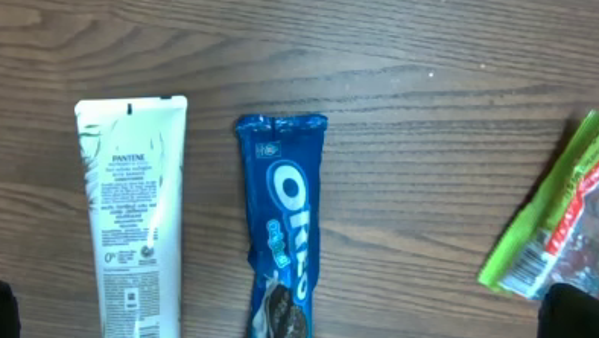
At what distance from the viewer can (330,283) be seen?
0.368 metres

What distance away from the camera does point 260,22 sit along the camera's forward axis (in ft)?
1.121

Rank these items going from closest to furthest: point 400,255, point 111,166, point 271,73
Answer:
point 111,166
point 271,73
point 400,255

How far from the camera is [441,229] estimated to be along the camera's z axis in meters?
0.370

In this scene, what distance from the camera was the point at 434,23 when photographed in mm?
351

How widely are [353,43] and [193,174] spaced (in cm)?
14.7

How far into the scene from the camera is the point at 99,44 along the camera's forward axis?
33.5 cm

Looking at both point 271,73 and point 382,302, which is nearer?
point 271,73

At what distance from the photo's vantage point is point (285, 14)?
0.342 metres

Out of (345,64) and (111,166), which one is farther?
(345,64)

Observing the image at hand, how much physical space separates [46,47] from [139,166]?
0.109 meters

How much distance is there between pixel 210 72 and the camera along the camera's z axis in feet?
1.125

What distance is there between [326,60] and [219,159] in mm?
103

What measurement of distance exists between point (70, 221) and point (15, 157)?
6.0cm

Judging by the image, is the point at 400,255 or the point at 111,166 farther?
the point at 400,255

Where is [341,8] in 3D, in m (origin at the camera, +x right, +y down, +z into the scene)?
(0.029, -0.114, 0.345)

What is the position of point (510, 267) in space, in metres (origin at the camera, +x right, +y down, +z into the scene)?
(0.154, 0.072, 0.375)

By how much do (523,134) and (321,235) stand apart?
6.46 inches

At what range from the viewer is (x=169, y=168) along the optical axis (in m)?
0.334

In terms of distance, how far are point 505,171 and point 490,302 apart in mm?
98

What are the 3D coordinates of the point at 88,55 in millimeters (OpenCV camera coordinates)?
(-149, -80, 335)

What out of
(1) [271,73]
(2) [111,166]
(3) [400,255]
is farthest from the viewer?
(3) [400,255]

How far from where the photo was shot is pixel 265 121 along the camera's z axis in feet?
1.117
